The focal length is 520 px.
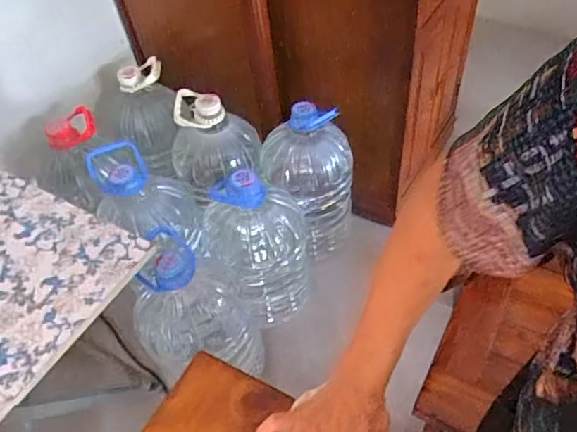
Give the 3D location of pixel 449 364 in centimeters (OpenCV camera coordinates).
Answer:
(26.8, 24.9, 85.4)

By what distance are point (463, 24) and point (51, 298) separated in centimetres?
113.7

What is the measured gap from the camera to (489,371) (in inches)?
32.92

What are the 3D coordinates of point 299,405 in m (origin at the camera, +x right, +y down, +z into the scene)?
(0.011, 0.187, 0.512)

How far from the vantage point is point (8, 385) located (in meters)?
0.741

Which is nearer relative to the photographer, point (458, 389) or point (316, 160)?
point (458, 389)

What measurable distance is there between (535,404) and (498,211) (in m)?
0.238

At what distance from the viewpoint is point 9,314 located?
2.662ft

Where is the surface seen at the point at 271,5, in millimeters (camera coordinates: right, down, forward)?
(-31, -391, 968)

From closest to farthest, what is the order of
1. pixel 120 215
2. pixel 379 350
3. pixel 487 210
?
pixel 487 210, pixel 379 350, pixel 120 215

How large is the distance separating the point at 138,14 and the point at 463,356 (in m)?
0.981

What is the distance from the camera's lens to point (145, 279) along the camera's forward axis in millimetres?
933

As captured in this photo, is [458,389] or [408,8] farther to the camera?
[408,8]

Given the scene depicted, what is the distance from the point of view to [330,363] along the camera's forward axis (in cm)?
135.8

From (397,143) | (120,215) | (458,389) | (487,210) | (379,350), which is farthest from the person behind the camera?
(397,143)

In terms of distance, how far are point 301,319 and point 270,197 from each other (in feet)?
1.525

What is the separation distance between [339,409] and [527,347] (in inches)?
20.69

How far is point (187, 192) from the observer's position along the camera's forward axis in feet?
3.801

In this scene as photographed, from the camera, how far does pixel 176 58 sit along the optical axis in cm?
124.0

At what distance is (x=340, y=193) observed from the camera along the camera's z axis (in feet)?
4.165

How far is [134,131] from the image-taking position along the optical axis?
4.483 feet

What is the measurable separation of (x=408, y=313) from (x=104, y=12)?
106.0 centimetres

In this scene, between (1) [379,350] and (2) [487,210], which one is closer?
(2) [487,210]
